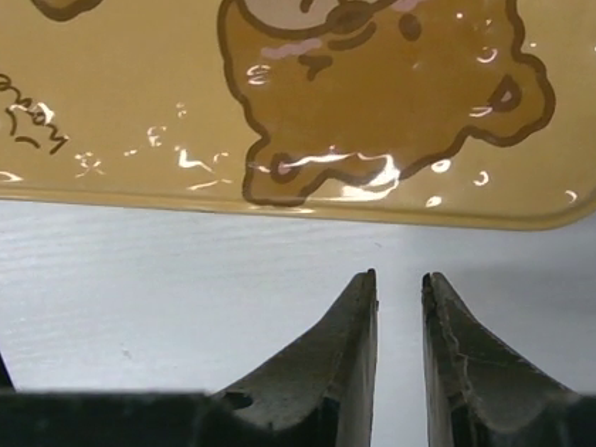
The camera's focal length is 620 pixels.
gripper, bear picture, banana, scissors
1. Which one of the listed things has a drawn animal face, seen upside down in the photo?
Bear
2. From where the camera stands, is the spot at pixel 29,283 or the spot at pixel 295,26 closer?
The nearer one is the spot at pixel 295,26.
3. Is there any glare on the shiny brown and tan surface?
Yes, bright white reflections show in several spots on it.
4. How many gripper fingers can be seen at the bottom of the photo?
Two
5. does the point at 232,43 sit further than 1.8 inches away from the lens
Answer yes or no.
yes
